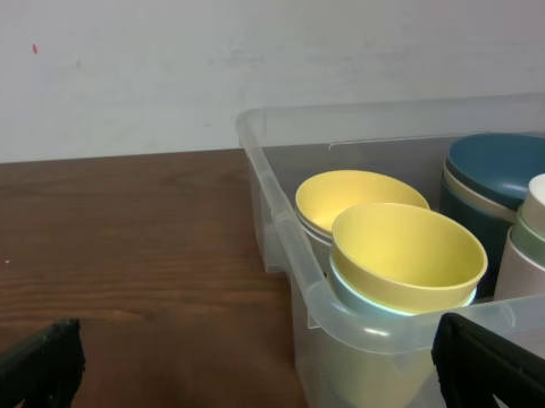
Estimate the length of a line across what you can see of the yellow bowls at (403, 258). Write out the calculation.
True span ≈ 7.3 cm
Endpoints: (332, 246), (485, 272)
Span in pixels = sqrt((485 - 332)^2 + (272 - 246)^2) = 155 px
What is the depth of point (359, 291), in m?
0.183
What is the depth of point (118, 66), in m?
0.540
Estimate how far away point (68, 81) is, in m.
0.541
